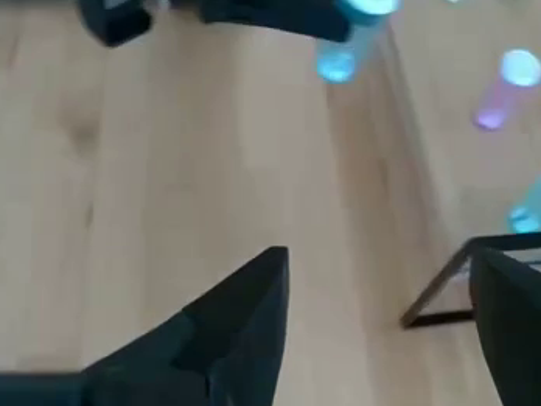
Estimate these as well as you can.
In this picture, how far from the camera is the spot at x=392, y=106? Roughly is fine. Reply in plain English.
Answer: From the viewpoint of this photo, the spot at x=392, y=106 is 56 centimetres away.
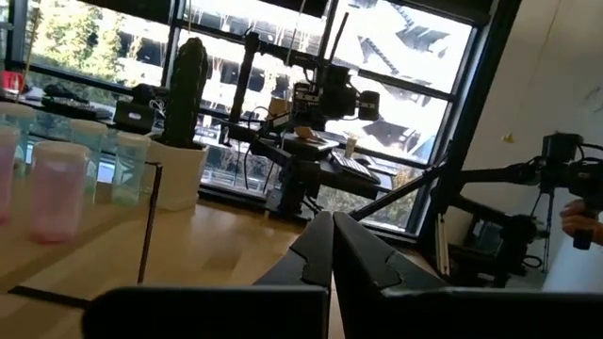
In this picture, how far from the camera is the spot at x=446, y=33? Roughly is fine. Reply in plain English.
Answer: From the viewpoint of this photo, the spot at x=446, y=33 is 327 centimetres away.
